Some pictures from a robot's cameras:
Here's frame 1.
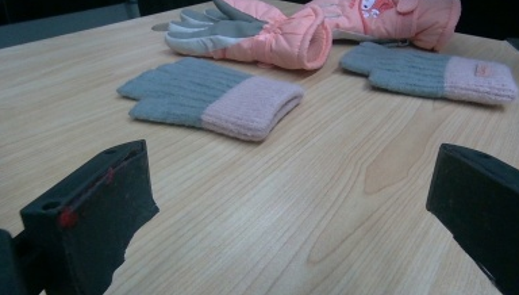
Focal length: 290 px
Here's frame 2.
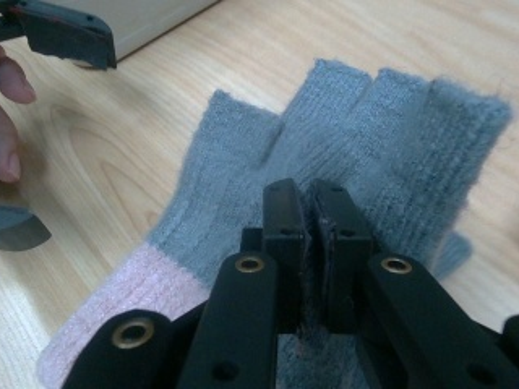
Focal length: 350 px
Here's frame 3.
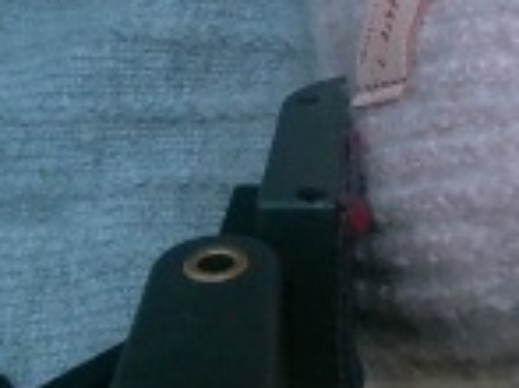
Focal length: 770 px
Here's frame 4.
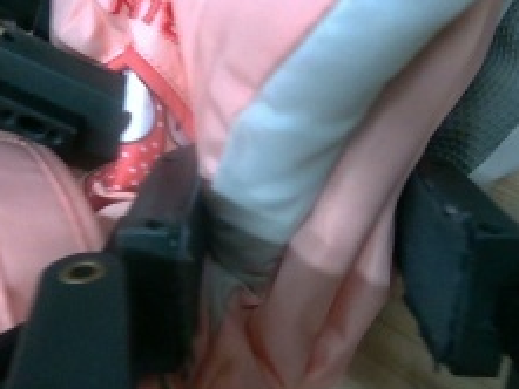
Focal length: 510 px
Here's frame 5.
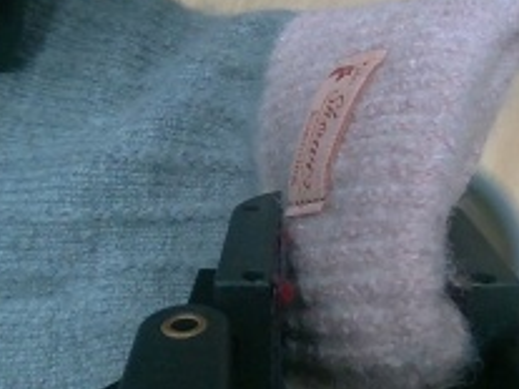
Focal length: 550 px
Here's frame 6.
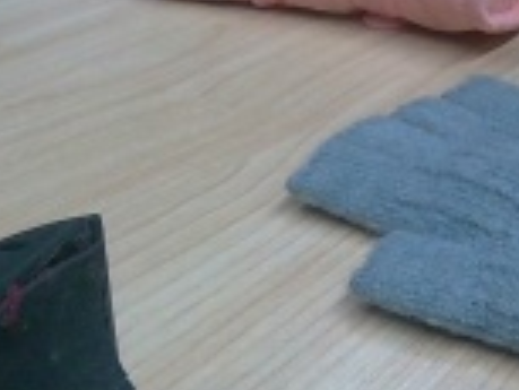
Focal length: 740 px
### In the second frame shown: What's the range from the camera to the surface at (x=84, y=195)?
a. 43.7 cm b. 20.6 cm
b. 20.6 cm

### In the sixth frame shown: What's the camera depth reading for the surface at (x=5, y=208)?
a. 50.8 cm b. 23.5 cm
b. 23.5 cm

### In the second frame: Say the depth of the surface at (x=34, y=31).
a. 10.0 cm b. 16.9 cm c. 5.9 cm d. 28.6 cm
b. 16.9 cm

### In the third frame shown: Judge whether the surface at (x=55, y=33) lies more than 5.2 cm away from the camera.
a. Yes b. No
a. Yes

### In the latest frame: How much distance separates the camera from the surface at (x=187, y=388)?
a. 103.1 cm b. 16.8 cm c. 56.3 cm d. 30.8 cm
b. 16.8 cm

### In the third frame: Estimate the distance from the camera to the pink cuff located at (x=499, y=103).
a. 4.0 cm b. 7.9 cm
b. 7.9 cm

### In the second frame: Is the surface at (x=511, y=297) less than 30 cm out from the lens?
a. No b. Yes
b. Yes

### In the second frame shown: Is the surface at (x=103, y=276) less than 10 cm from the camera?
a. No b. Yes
a. No

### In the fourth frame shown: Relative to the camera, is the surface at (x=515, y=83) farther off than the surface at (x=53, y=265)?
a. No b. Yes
b. Yes

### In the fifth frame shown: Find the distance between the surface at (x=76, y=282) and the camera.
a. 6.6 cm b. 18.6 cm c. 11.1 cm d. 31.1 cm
c. 11.1 cm

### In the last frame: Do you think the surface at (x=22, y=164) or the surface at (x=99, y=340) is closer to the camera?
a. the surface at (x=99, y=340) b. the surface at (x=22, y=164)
a. the surface at (x=99, y=340)

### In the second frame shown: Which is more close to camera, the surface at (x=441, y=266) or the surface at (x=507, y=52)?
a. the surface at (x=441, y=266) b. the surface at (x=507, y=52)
a. the surface at (x=441, y=266)

